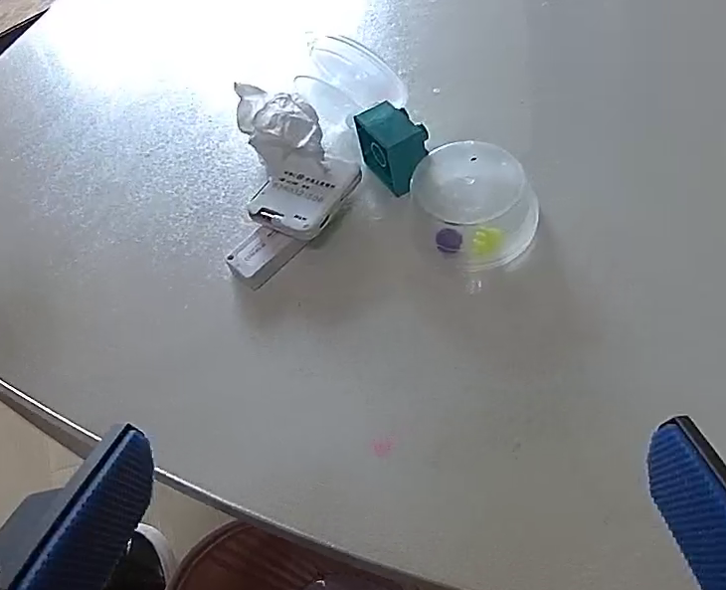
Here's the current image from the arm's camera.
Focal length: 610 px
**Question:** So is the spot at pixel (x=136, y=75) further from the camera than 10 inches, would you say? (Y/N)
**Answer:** Y

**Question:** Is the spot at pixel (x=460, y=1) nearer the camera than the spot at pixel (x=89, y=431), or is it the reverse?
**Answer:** spot at pixel (x=89, y=431)

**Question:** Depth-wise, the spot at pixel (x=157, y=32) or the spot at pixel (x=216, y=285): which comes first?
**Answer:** spot at pixel (x=216, y=285)

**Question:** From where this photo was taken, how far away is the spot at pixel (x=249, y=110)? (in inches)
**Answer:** 12.1

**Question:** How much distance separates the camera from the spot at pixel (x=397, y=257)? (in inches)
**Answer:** 10.6

